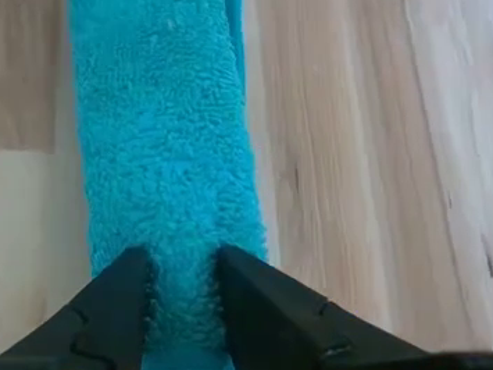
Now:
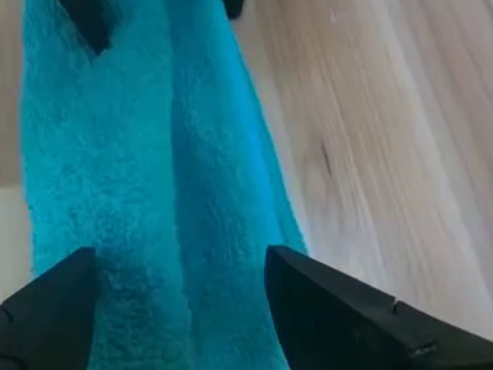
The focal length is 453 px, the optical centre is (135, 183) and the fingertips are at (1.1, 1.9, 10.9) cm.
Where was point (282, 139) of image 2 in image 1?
[265, 156]
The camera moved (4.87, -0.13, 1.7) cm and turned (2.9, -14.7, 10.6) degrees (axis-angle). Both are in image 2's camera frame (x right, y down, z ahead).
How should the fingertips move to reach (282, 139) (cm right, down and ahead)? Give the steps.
In image 1: (265, 156)
Lens distortion: small
Corrected for the turn = (265, 156) rotated by (-2.9, 14.7, -10.6) degrees = (396, 140)
Parallax in x = 396 − 282 = 114 px
Pixels from centre = 396 − 135 = 261 px
Depth = (focal length × move right − pixels from centre × move ahead) / parallax = (453 × 4.87 − 261 × 1.7) / 114 = (2206.11 − 443.7) / 114 = 1762.41 / 114 = 15.5 cm
Right of the camera = (x − centre x) × depth / focal length = (282 − 135) × 15.5 / 453 = 5.0 cm
Down from the camera = (y − centre y) × depth / focal length = (139 − 183) × 15.5 / 453 = -1.5 cm
From the fingertips = (right, down, depth) − fingertips = (5.0, -1.5, 15.5) − (1.1, 1.9, 10.9) = (3.9, -3.4, 4.6) cm
Between the fingers? no
